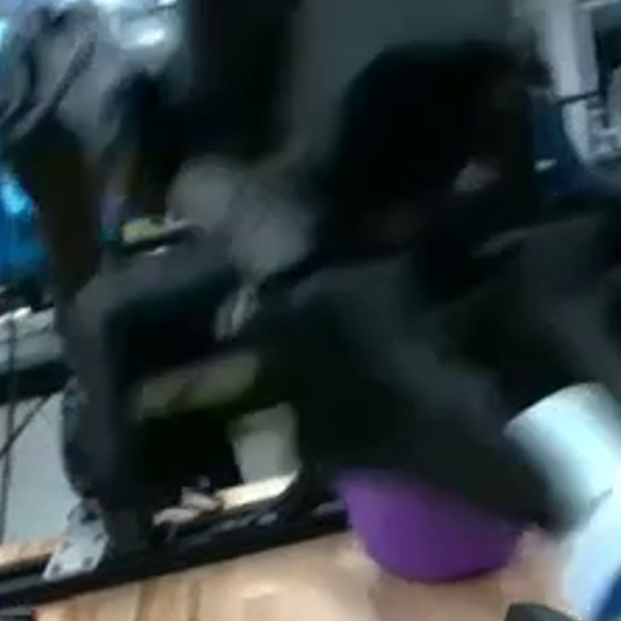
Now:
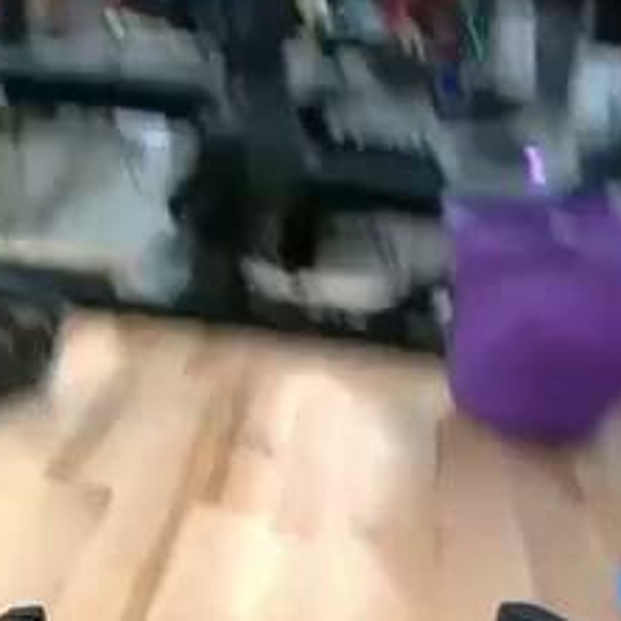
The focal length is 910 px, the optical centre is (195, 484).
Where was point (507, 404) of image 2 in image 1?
[424, 558]
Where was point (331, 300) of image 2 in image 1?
[242, 510]
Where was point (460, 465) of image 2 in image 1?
out of view
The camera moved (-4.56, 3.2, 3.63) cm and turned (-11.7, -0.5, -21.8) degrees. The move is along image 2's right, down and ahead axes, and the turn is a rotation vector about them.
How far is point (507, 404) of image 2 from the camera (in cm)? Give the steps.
In image 1: (424, 558)
Lens distortion: small
With the camera's turn undone = (424, 558) rotated by (11.7, 0.5, 21.8) degrees = (422, 457)
Disparity in x = 422 - 507 = -85 px
Pixels from centre = 422 - 195 = 227 px
Depth = (focal length * move right - pixels from centre * move ahead) / disparity = (910 * (-4.56) - 227 * 3.63) / (-85) = (-4149.6 - 824.01) / (-85) = -4973.61 / (-85) = 58.5 cm
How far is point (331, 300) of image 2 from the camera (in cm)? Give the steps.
In image 1: (242, 510)
Lens distortion: small
With the camera's turn undone = (242, 510) rotated by (11.7, 0.5, 21.8) degrees = (273, 345)
Disparity in x = 273 - 331 = -58 px
Pixels from centre = 273 - 195 = 78 px
Depth = (focal length * move right - pixels from centre * move ahead) / disparity = (910 * (-4.56) - 78 * 3.63) / (-58) = (-4149.6 - 283.14) / (-58) = -4432.74 / (-58) = 76.4 cm
